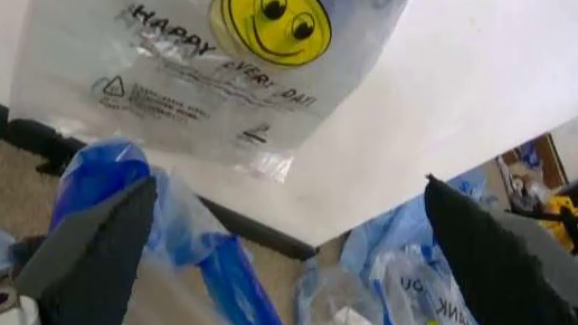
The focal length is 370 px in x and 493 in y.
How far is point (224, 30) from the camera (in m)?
0.295
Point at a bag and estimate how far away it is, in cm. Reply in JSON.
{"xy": [210, 39], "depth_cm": 30.2}
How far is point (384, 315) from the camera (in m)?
0.803
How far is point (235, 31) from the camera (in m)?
0.297
